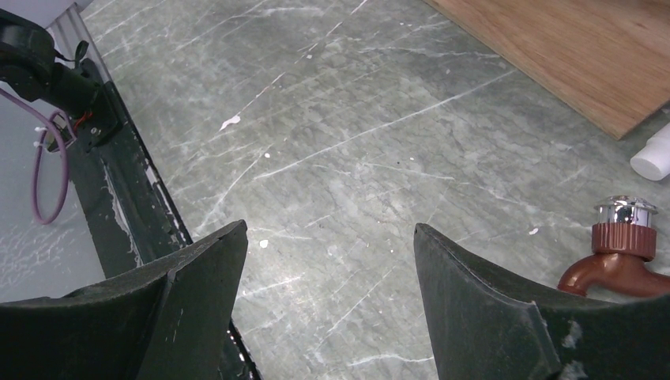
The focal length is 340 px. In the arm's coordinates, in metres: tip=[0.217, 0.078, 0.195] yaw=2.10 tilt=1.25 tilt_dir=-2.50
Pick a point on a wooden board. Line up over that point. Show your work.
Wooden board: at (587, 45)
Spot straight below the gripper: (400, 277)
Error right in the picture: about 0.192 m
Error up in the picture: about 0.204 m
Picture right, in the arm's axes = (cos(yaw), sin(yaw)) = (cos(2.10), sin(2.10)) = (-0.505, 0.863)
Picture up, in the arm's axes = (-sin(yaw), cos(yaw)) = (-0.863, -0.505)
Move = error right * picture right + error up * picture up = 0.192 * (-0.505, 0.863) + 0.204 * (-0.863, -0.505) = (-0.273, 0.063) m
Goal = tip + move = (0.217, 0.078) + (-0.273, 0.063) = (-0.056, 0.141) m
Distance to move = sqrt((-0.273)^2 + 0.063^2) = 0.280 m
Already lined up (within 0.02 m)? 0.280 >= 0.02, so no
